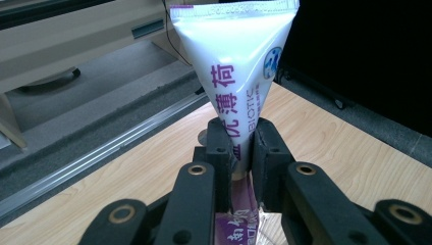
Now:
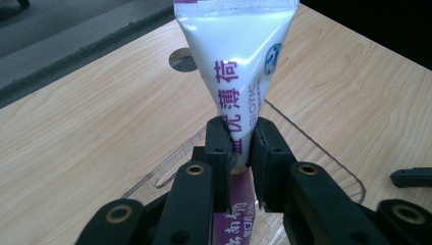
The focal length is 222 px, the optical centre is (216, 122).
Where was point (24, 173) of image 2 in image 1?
hidden
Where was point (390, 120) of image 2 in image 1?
[353, 182]
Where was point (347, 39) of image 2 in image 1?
[324, 119]
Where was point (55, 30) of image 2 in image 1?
[98, 93]
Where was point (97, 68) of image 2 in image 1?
[150, 144]
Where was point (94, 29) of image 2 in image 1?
[128, 92]
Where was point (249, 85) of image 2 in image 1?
moved
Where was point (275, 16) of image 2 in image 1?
moved
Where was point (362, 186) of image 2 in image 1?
hidden
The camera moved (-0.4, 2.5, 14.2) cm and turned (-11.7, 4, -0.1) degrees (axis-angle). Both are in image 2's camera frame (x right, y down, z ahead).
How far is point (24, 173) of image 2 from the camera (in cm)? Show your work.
Same point in image 1: hidden, so can't triangulate
Estimated depth ≈ 22.4 cm
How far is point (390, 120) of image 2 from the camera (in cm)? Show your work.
Same point in image 1: (353, 182)
Lens distortion: small
Corrected for the turn = (353, 182) rotated by (11.7, -4, 0.1) degrees = (328, 134)
Parallax in x = 328 - 390 = -62 px
Pixels from centre = 328 - 216 = 112 px
Depth = (focal length × move right - pixels from centre × move ahead) / parallax = (222 × (-0.4) - 112 × 14.2) / (-62) = (-88.8 - 1590.4) / (-62) = -1679.2 / (-62) = 27.1 cm
